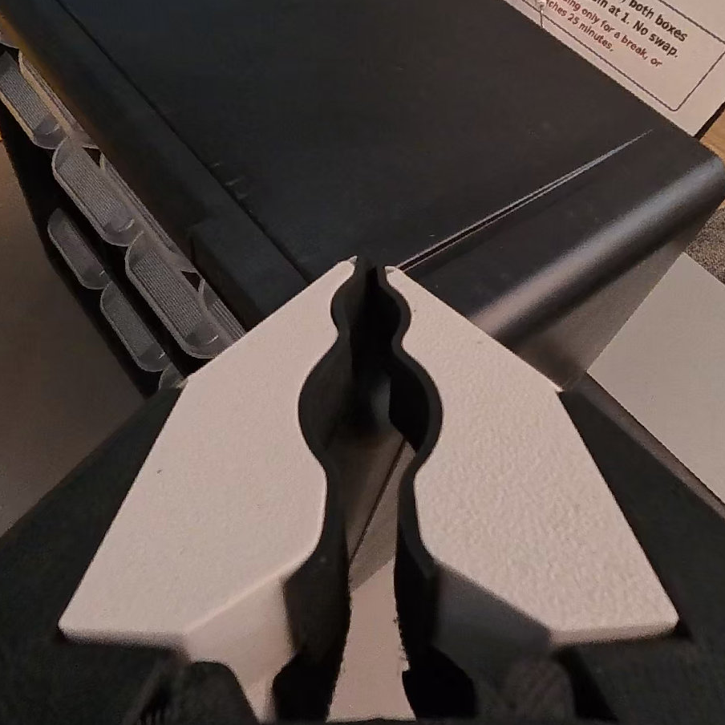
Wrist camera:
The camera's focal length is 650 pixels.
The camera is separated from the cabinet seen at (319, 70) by 20 centimetres.
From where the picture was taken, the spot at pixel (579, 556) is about 7 centimetres away.
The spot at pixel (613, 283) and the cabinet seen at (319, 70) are 11 centimetres apart.
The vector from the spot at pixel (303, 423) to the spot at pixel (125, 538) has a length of 3 centimetres.
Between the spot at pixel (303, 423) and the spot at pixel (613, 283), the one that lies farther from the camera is the spot at pixel (613, 283).
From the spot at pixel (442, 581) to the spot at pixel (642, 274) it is 17 centimetres.
